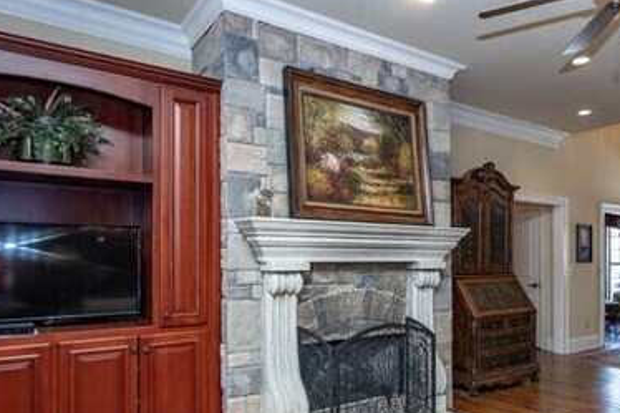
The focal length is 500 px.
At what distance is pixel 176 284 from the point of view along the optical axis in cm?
310

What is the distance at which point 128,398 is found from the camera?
289cm

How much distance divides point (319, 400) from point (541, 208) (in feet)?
14.7

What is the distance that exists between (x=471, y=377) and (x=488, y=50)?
9.38 feet

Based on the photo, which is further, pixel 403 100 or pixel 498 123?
pixel 498 123

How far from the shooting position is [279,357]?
10.4 ft

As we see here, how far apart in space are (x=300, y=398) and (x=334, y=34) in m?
2.51

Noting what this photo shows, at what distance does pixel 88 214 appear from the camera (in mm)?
3355

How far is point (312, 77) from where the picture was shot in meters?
3.50

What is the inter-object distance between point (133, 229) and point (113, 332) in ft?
2.11

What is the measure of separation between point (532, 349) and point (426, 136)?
2.62 meters

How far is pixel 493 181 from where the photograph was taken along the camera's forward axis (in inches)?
203

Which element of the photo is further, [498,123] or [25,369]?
[498,123]

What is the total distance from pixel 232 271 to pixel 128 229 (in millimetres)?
680

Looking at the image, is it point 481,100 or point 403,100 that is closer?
point 403,100

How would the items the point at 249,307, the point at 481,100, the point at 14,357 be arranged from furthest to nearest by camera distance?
the point at 481,100, the point at 249,307, the point at 14,357

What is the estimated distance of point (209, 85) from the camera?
10.8 ft

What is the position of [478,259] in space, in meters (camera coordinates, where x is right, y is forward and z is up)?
(1.76, 5.03, -0.56)

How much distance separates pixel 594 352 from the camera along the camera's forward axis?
20.1 feet

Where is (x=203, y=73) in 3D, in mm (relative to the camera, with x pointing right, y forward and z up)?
(-711, 3597, 885)

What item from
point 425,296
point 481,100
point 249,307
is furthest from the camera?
point 481,100

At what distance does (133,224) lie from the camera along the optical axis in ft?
11.2

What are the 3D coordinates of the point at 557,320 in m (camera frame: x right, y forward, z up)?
(3.27, 6.19, -1.51)
